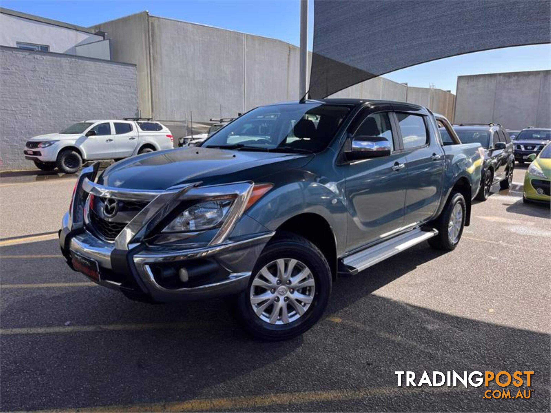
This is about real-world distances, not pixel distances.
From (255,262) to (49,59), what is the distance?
1759 cm

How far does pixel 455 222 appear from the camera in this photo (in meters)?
5.64

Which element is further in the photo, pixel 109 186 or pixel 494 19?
pixel 494 19

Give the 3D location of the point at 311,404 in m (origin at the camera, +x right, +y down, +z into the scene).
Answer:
(0.22, 1.22, 2.51)

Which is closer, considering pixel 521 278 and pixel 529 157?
pixel 521 278

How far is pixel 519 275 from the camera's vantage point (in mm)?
4711

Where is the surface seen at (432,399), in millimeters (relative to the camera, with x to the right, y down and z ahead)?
(992, 1226, 2574)

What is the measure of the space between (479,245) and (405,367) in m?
3.77

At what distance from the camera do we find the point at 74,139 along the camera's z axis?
47.4 feet

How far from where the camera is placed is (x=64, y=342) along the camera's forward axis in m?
3.14

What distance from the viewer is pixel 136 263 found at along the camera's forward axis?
8.54 feet

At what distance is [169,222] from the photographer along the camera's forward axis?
2682mm

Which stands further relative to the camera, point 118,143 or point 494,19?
point 118,143

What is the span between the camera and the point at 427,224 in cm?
537

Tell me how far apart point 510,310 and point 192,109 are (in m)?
23.2

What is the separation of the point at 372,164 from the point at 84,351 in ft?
9.65

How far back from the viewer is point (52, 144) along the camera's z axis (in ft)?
45.5

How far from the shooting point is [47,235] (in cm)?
610

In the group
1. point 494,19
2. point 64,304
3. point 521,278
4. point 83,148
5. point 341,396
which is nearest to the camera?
point 341,396

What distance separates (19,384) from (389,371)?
8.11ft

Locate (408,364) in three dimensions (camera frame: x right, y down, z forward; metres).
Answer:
(0.95, 1.14, 2.92)

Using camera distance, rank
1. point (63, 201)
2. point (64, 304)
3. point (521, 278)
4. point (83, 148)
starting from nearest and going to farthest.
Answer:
1. point (64, 304)
2. point (521, 278)
3. point (63, 201)
4. point (83, 148)

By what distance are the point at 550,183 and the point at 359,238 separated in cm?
689
